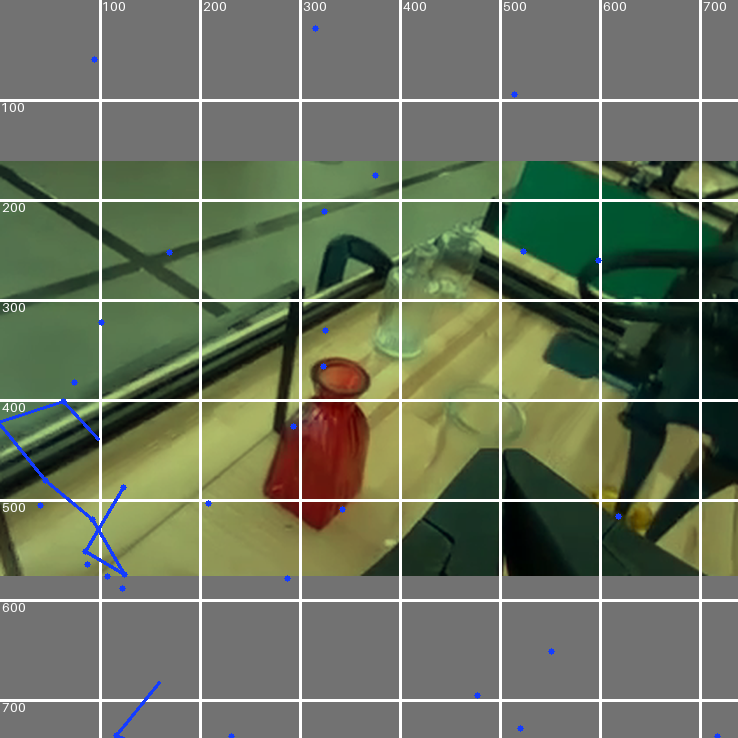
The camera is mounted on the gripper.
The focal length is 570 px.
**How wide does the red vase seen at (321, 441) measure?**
5.8 centimetres

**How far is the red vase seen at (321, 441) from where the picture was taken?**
36.4 centimetres

